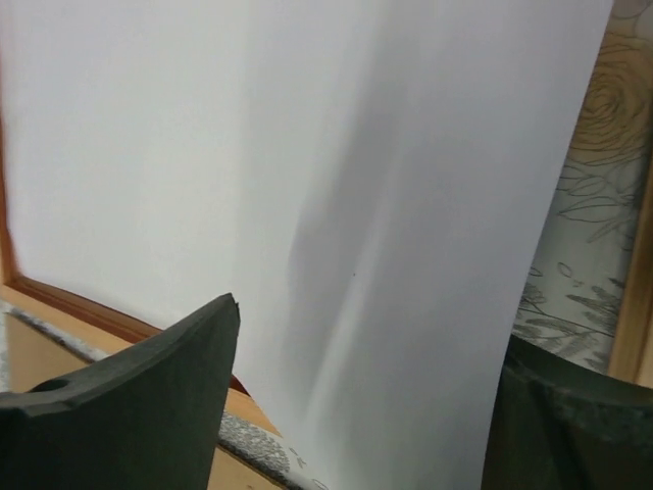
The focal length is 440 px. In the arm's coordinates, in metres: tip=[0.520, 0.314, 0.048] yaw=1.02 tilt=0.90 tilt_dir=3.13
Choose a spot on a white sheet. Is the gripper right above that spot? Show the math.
White sheet: at (296, 153)
Where the gripper would land: (368, 289)
Error right in the image: about -0.042 m
Error up in the image: about 0.054 m
Image right, in the arm's axes = (cos(yaw), sin(yaw)) = (cos(1.02), sin(1.02)) = (0.523, 0.852)
Image up, in the arm's axes = (-sin(yaw), cos(yaw)) = (-0.852, 0.523)
Move = error right * image right + error up * image up = -0.042 * (0.523, 0.852) + 0.054 * (-0.852, 0.523) = (-0.068, -0.008) m
New position = tip + move = (0.520, 0.314) + (-0.068, -0.008) = (0.452, 0.306) m
Distance to move = sqrt((-0.068)^2 + (-0.008)^2) = 0.068 m
Lined up (within 0.02 m)? 0.068 >= 0.02, so no
